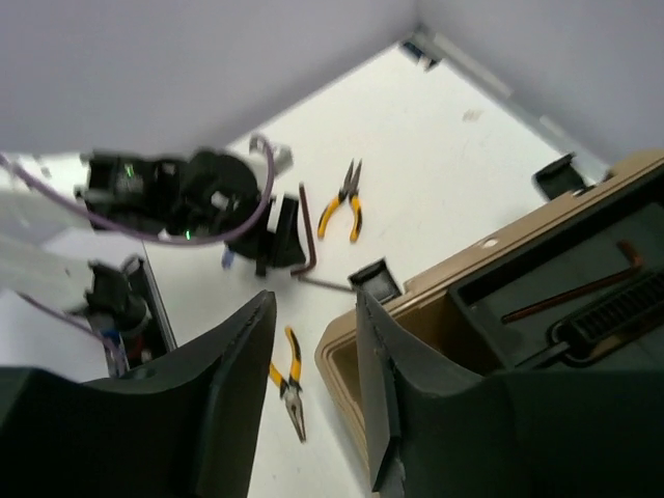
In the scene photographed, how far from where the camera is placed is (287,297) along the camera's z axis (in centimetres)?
65.7

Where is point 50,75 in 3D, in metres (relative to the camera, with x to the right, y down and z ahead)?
(-0.451, -0.288, 0.643)

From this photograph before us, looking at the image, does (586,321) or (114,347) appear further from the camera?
(114,347)

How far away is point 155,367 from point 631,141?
2.296ft

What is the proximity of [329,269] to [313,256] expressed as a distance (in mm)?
37

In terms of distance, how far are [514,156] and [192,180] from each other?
0.520 metres

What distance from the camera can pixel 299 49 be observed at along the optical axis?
813 millimetres

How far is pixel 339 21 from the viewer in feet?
2.658

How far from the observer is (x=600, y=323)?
369 mm

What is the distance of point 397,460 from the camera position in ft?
0.208

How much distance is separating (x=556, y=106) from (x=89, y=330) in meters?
0.875

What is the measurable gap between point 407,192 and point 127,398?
67.6 centimetres

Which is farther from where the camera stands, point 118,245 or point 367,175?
point 118,245

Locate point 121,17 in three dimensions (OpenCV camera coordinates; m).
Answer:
(-0.331, -0.374, 0.632)

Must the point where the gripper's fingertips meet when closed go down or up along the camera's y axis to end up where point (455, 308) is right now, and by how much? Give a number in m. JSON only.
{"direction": "down", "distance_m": 0.038}

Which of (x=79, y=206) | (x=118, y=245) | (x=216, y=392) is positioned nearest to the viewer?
(x=216, y=392)

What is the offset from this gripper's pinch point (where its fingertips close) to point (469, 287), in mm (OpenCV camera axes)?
(150, 18, 275)

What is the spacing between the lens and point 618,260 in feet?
1.422

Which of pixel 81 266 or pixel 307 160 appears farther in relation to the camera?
pixel 307 160

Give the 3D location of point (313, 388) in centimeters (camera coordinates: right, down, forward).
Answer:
(-2.6, 19.1, 58.1)

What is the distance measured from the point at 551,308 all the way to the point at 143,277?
65.8cm

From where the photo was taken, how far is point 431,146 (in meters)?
0.722

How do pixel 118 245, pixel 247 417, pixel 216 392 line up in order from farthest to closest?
pixel 118 245
pixel 247 417
pixel 216 392

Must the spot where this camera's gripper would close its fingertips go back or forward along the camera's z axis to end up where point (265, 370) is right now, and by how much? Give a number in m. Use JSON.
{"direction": "back", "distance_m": 0.024}

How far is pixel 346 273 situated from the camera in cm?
65.0

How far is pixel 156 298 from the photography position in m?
0.717

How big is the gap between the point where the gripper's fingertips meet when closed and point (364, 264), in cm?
50.3
